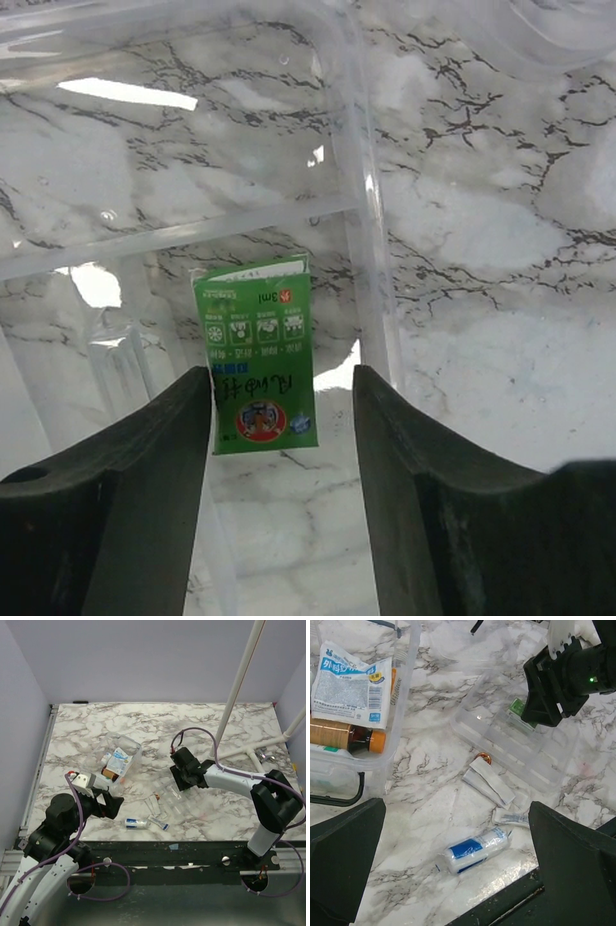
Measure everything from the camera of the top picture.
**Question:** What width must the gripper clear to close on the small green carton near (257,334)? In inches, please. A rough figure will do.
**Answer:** 1 in.

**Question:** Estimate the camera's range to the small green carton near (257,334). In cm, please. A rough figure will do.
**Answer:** 14 cm.

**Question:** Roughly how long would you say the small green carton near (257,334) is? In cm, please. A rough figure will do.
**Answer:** 6 cm.

